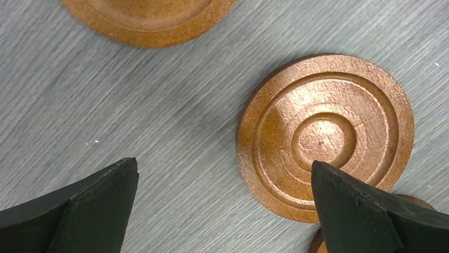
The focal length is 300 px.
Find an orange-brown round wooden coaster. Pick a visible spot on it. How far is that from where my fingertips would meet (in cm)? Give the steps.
Where the fingertips would meet: at (223, 165), depth ~ 14.9 cm
Orange-brown round wooden coaster: at (328, 114), depth ~ 18.0 cm
Ahead = object depth - fingertip depth = 18.0 - 14.9 = 3.1 cm
Right of the fingertips ~ 6.3 cm
Down from the fingertips ~ -2.7 cm
Distance = sqrt(ahead**2 + right**2 + down**2) = sqrt(3.1**2 + 6.3**2 + (-2.7)**2) = 7.5 cm
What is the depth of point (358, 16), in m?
0.168
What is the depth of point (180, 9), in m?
0.155
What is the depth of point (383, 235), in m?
0.080
